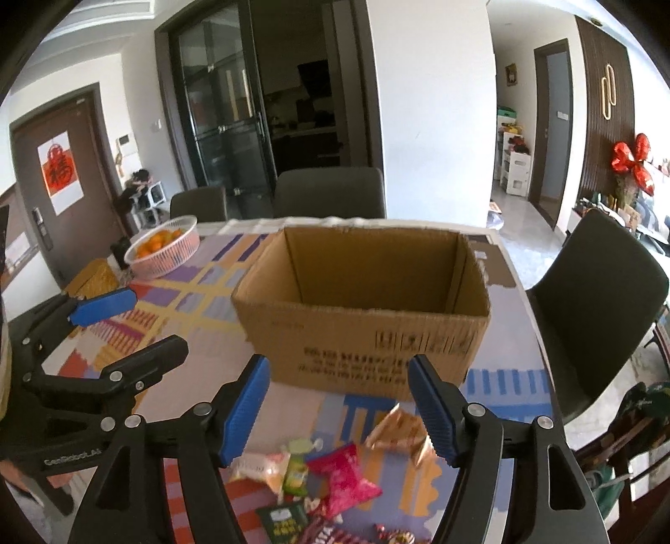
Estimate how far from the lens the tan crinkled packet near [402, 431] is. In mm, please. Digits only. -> 222
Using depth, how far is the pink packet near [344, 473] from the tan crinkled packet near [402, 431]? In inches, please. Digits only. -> 2.8
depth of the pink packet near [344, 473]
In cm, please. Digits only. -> 20.0
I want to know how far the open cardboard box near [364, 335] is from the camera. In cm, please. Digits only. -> 20.8
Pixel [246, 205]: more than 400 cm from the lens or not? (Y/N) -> N
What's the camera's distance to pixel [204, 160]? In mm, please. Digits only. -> 1640
